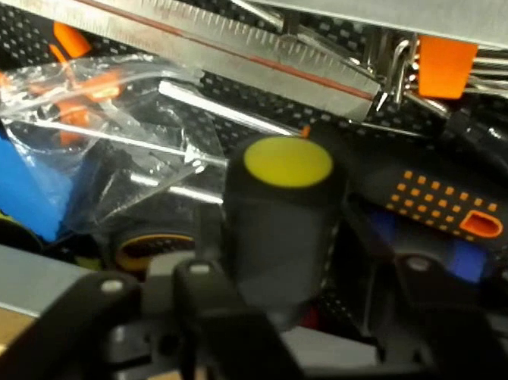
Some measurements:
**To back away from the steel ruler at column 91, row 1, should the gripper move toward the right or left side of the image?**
Right

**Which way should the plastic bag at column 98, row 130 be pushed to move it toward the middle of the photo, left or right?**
Right

